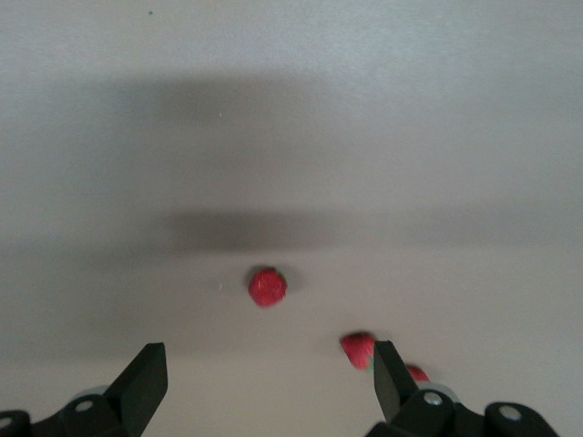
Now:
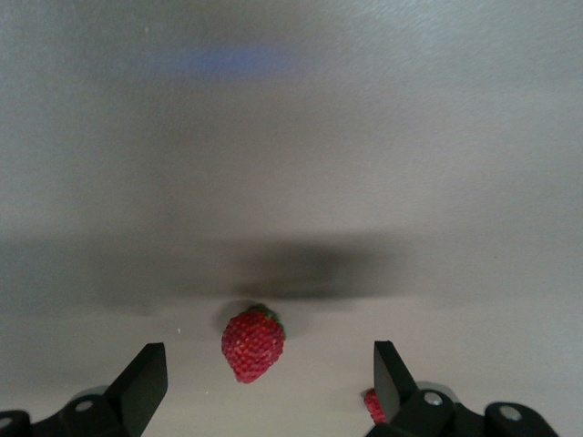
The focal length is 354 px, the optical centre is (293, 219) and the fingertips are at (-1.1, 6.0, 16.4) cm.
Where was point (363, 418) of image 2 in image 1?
[343, 363]
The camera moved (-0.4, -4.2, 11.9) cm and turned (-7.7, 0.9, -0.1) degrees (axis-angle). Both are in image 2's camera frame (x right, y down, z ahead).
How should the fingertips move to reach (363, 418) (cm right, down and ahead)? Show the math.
Match in image 1: (343, 363)
Lens distortion: small
Corrected for the turn = (343, 363) rotated by (7.7, -0.9, 0.1) degrees = (335, 310)
Shift in y = 310 - 418 = -108 px
Pixels from centre = 310 - 219 = 91 px
Depth = (focal length * move down - pixels from centre * move ahead) / shift = (354 * (-4.2) - 91 * 11.9) / (-108) = (-1486.8 - 1082.9) / (-108) = -2569.7 / (-108) = 23.8 cm
Right of the camera: about 4.8 cm
Down from the camera: about 13.5 cm
From the fingertips = (right, down, depth) - fingertips = (4.8, 13.5, 23.8) - (-1.1, 6.0, 16.4) = (5.9, 7.5, 7.4) cm
If I closed now, would that point be between the fingertips? no
